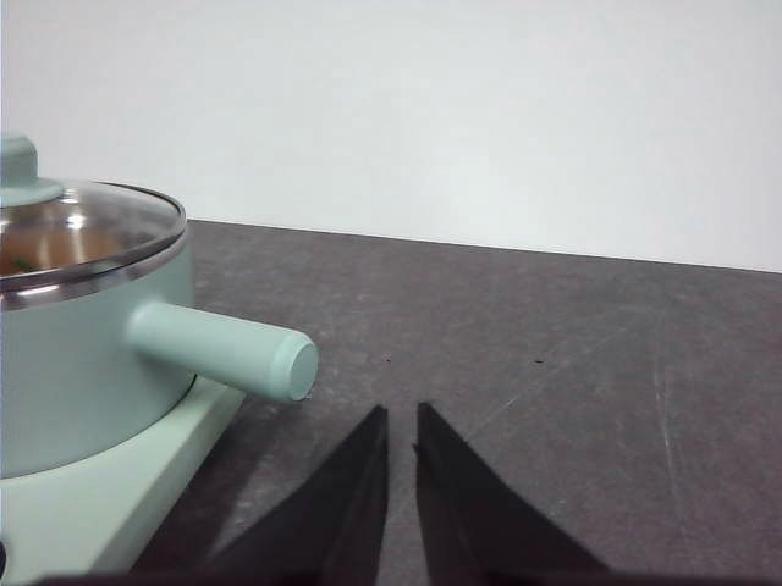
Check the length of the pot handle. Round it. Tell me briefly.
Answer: Around 0.09 m long.
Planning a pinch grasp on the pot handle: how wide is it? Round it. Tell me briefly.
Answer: My estimate is 0.03 m.
